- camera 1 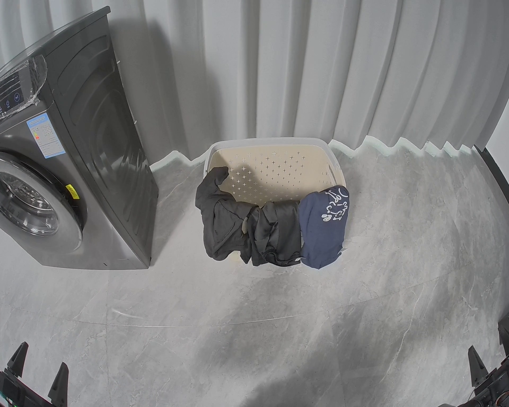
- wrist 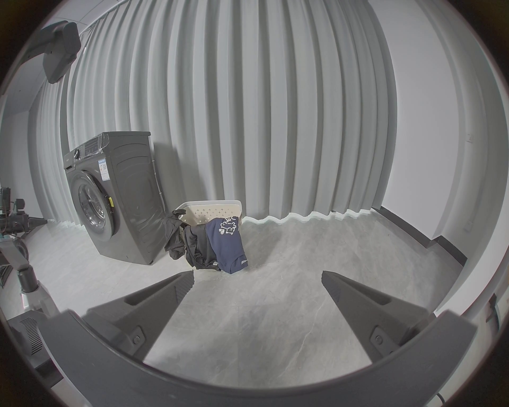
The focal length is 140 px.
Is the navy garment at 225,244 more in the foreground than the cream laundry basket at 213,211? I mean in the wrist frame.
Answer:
yes
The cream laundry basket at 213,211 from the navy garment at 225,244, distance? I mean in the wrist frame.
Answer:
A string stretched from the cream laundry basket at 213,211 to the navy garment at 225,244 would measure 32.4 cm.
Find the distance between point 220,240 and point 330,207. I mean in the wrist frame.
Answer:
The actual distance between point 220,240 and point 330,207 is close to 109.0 cm.
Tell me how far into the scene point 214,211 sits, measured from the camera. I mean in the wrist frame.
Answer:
Point 214,211 appears at a camera distance of 85.2 cm.
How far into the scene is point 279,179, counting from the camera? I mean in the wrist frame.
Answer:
Point 279,179 is at a depth of 111.4 cm.
